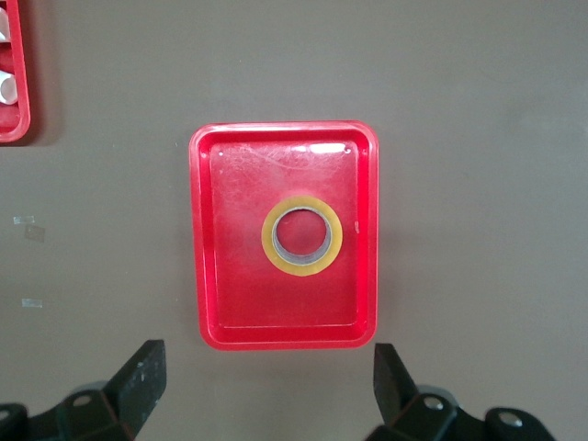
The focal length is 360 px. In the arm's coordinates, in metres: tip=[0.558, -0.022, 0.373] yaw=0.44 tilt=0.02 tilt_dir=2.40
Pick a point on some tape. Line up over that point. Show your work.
Tape: pixel (301, 235)
Going straight down, the gripper lands at: (288, 235)
Error right in the picture ≈ 0.021 m
Error up in the picture ≈ -0.001 m
Picture right, in the arm's axes = (cos(yaw), sin(yaw)) = (cos(0.44), sin(0.44)) = (0.905, 0.426)
Picture up, in the arm's axes = (-sin(yaw), cos(yaw)) = (-0.426, 0.905)
Move = error right * picture right + error up * picture up = 0.021 * (0.905, 0.426) + (-0.001) * (-0.426, 0.905) = (0.019, 0.008) m
Goal = tip + move = (0.558, -0.022) + (0.019, 0.008) = (0.577, -0.014) m
Length of the move = sqrt(0.019^2 + 0.008^2) = 0.021 m
Lined up to begin with (within 0.02 m)? 0.021 >= 0.02, so no
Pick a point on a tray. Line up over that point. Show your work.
Tray: pixel (230, 275)
Going straight down, the gripper lands at: (288, 235)
Error right in the picture ≈ -0.091 m
Error up in the picture ≈ -0.061 m
Picture right, in the arm's axes = (cos(yaw), sin(yaw)) = (cos(0.44), sin(0.44)) = (0.905, 0.426)
Picture up, in the arm's axes = (-sin(yaw), cos(yaw)) = (-0.426, 0.905)
Move = error right * picture right + error up * picture up = -0.091 * (0.905, 0.426) + (-0.061) * (-0.426, 0.905) = (-0.056, -0.094) m
Goal = tip + move = (0.558, -0.022) + (-0.056, -0.094) = (0.502, -0.116) m
Length of the move = sqrt((-0.056)^2 + (-0.094)^2) = 0.109 m
Lined up to begin with (within 0.02 m)? 0.109 >= 0.02, so no
